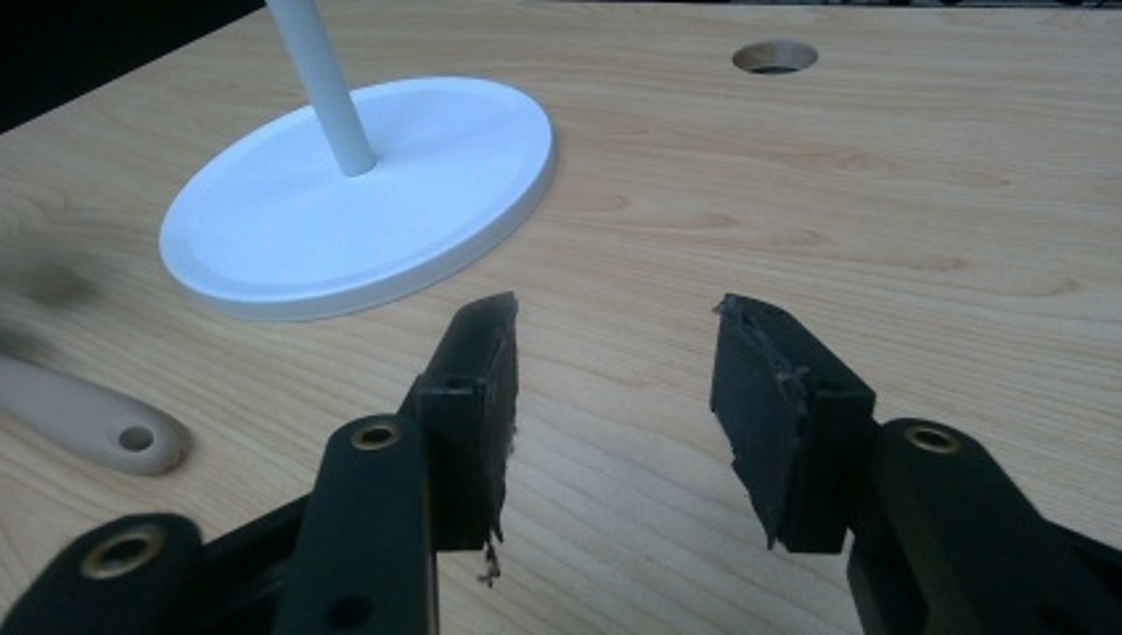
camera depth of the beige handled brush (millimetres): 197
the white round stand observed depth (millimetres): 280
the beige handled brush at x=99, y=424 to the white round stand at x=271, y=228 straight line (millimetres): 117
